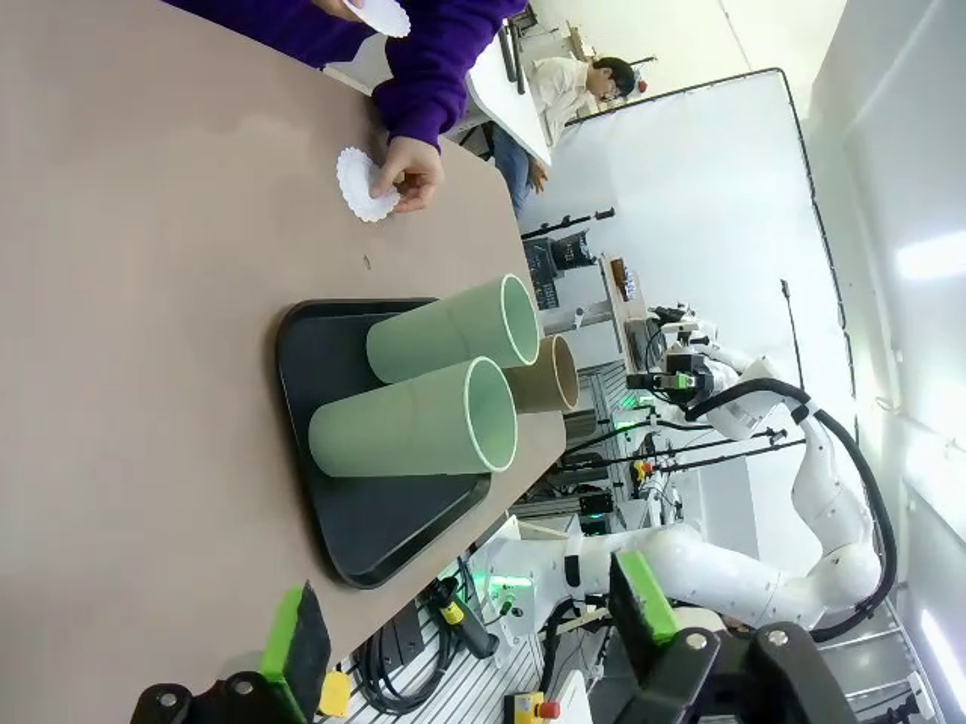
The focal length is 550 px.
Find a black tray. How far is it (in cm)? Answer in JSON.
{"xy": [373, 524], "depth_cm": 48.9}
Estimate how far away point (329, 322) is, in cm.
48.0
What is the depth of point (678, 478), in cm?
256.5
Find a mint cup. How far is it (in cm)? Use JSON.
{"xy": [444, 421], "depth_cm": 37.4}
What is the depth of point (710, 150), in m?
3.016
